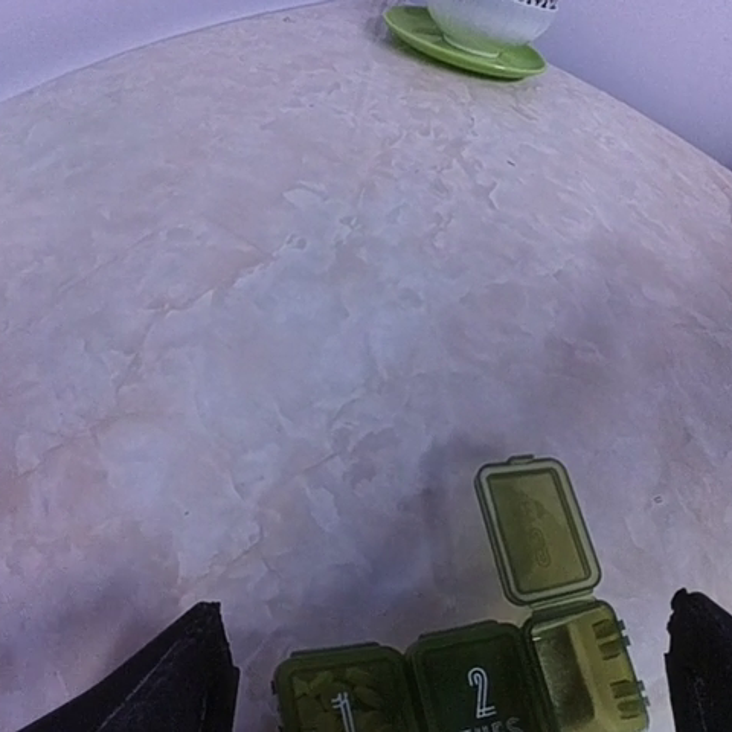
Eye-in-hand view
Q1. Turned upside down by a half turn, would the image show the green pill organizer at column 554, row 674 in its right half?
A1. No.

Q2. Because of the green pill organizer at column 554, row 674, which side of the frame is the risky lane, left or right?
A2. Right.

